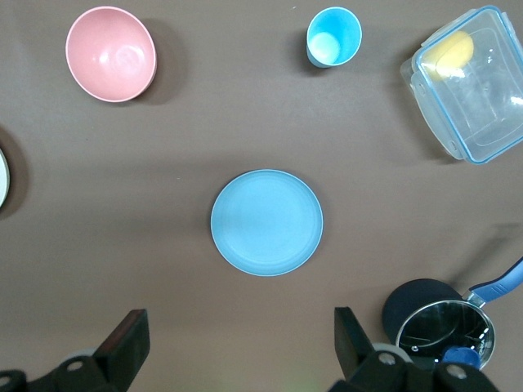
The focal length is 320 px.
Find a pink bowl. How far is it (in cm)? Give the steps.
Pixel: (112, 55)
Edges: (77, 82), (144, 26)
Size in pixels = sqrt((144 - 77)^2 + (82 - 26)^2) = 87 px
Real size ≈ 13.4 cm
Distance = focal length * real size / size in pixels = 320 * 13.4 / 87 = 49.3 cm
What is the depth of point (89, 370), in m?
0.101
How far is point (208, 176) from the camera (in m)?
0.573
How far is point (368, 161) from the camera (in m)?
0.563
